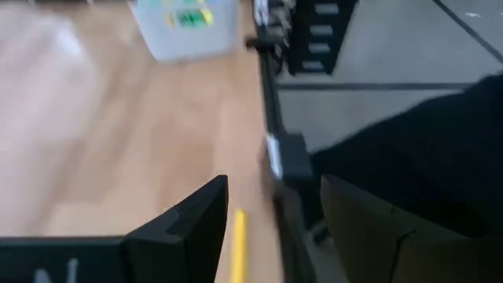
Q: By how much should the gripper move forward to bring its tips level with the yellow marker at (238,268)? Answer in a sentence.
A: Depth-wise, along the approach, the yellow marker at (238,268) lies in front of the fingers by 2.3 inches.
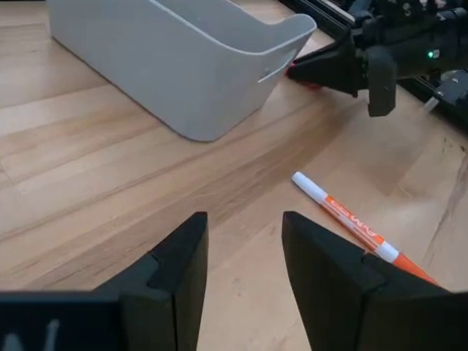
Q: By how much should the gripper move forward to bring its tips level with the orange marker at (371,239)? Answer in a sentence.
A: Depth-wise, along the approach, the orange marker at (371,239) lies in front of the fingers by 4.1 inches.
